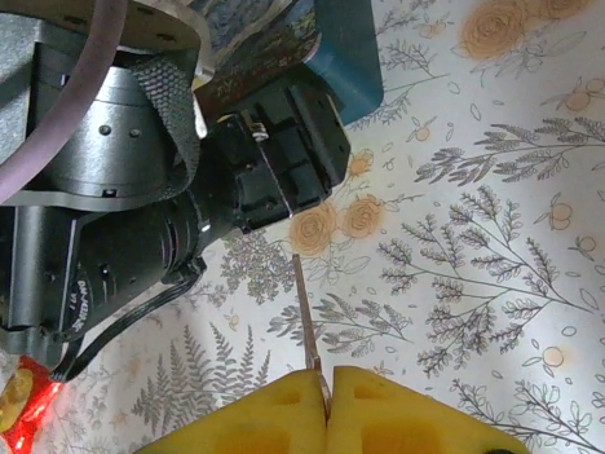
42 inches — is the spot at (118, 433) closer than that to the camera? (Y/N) Y.
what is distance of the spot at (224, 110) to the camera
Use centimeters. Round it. 33 centimeters.
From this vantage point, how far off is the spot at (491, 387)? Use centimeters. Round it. 24 centimeters.
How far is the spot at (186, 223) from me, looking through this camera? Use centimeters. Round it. 22 centimeters.
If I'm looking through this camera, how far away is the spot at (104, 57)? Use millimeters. 130 millimeters.
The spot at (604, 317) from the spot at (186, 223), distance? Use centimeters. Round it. 19 centimeters.
